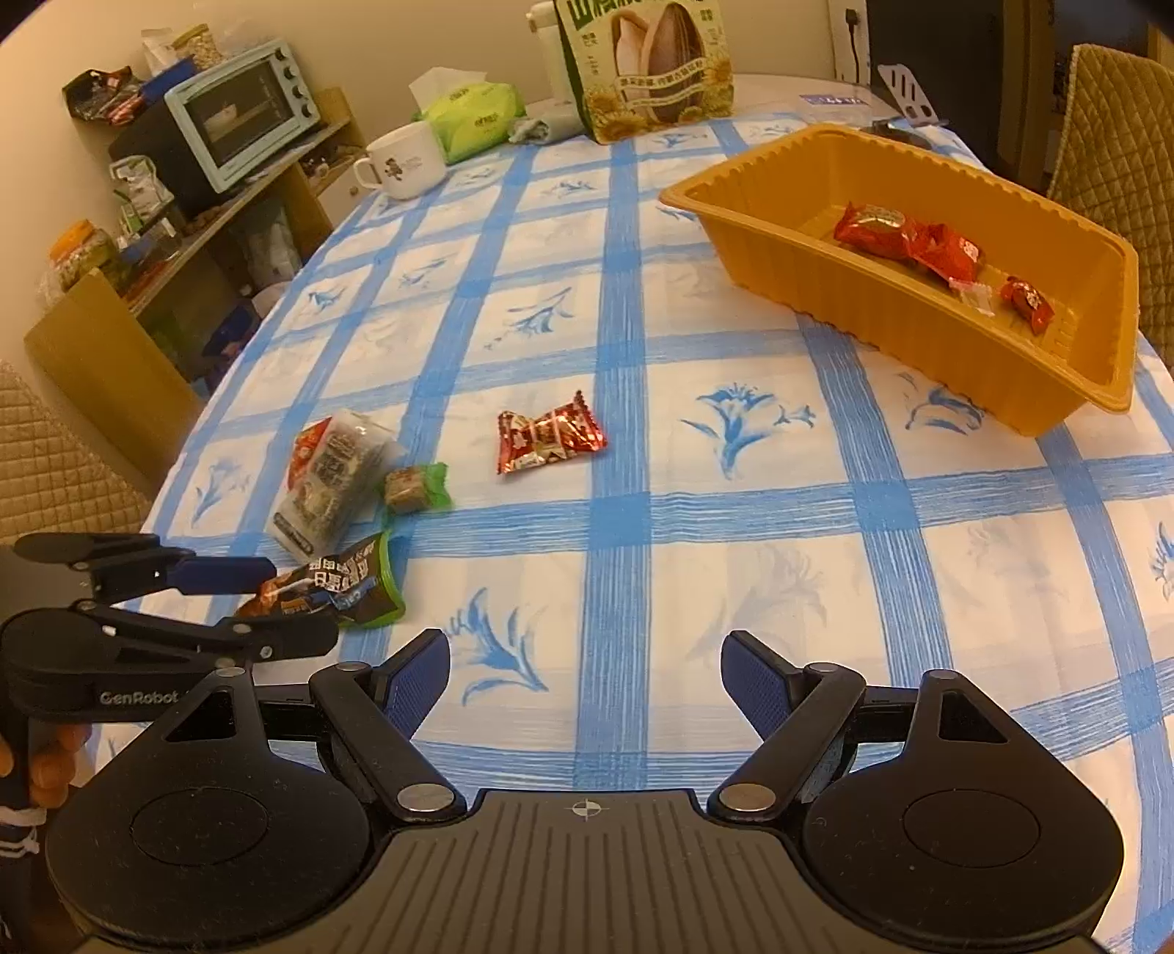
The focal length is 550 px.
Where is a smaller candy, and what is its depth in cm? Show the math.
Position in the image: (569, 432)
Opposite edges: (500, 444), (594, 419)
Size in the image = sqrt((594 - 500)^2 + (444 - 419)^2) = 97 px
True size ≈ 4.8 cm
Depth = focal length * true size / size in the image = 550 * 4.8 / 97 = 27.2 cm
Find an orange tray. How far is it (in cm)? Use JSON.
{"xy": [772, 203], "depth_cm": 32.5}
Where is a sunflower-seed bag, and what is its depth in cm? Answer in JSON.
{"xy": [646, 64], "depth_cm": 45.9}
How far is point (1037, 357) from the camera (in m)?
0.161
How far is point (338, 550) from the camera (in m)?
0.271
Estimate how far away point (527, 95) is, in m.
1.058
